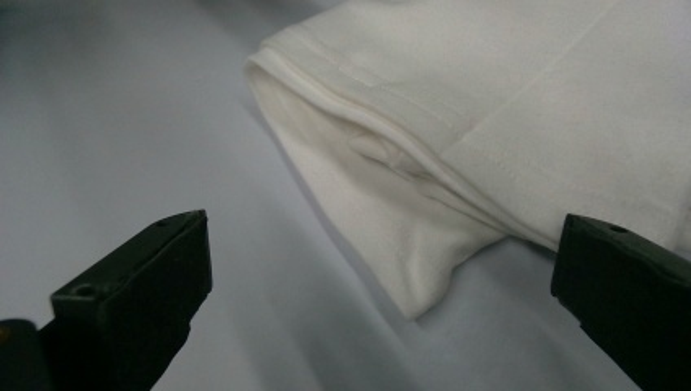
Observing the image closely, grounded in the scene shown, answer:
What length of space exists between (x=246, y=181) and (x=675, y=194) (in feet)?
0.447

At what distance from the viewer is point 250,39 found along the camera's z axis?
0.616 feet

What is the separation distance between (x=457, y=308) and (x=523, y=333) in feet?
0.066

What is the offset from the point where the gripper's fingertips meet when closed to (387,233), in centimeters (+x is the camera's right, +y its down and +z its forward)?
(0.5, 0.4, 0.6)

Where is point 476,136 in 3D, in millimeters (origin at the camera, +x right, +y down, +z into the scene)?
(40, -18, 107)

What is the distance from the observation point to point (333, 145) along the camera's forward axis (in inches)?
5.43

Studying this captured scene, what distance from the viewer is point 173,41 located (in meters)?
0.199

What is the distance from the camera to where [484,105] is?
0.370 feet

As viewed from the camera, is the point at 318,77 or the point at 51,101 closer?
the point at 318,77

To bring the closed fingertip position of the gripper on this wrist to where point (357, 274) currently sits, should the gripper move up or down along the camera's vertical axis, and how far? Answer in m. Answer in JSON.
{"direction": "down", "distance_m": 0.019}

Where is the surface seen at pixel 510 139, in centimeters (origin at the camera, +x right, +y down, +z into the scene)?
(5.0, -1.7, 10.6)

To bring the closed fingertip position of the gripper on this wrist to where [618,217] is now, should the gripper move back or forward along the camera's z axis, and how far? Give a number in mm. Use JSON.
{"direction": "back", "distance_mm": 28}

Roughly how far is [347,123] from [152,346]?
9.1 cm

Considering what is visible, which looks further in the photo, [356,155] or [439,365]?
[356,155]

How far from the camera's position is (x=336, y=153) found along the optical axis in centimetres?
13.7

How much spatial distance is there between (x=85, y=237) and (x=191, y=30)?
0.412 ft

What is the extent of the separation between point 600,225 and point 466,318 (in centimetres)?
5.0

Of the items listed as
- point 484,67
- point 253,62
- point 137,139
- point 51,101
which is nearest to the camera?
point 484,67

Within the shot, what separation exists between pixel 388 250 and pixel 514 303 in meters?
0.042

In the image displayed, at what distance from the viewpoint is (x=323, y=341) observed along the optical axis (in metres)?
0.114

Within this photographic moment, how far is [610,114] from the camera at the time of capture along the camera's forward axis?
101 millimetres

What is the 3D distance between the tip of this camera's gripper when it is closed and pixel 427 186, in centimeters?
2.3

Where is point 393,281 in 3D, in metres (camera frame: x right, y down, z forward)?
(0.015, 0.026, 0.110)

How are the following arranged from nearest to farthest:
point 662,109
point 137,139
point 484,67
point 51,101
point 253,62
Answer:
point 662,109 < point 484,67 < point 253,62 < point 137,139 < point 51,101

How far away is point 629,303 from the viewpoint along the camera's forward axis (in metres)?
0.065

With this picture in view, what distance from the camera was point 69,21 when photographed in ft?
0.742

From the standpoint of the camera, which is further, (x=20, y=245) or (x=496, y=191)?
(x=20, y=245)
